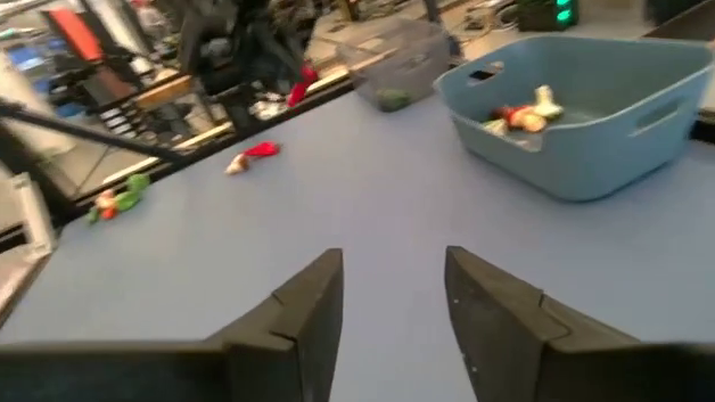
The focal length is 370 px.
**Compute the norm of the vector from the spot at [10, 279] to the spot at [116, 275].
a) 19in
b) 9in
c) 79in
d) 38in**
b) 9in

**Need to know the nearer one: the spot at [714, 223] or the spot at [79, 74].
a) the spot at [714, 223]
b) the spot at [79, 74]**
a) the spot at [714, 223]

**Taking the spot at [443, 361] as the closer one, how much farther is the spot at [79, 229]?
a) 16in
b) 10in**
a) 16in

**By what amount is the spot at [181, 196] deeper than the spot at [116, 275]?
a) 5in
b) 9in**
a) 5in

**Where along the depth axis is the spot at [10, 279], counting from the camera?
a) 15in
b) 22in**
b) 22in

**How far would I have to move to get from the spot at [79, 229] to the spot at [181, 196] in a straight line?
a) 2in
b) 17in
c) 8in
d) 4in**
c) 8in

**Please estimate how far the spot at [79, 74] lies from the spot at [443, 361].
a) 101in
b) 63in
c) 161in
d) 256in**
a) 101in

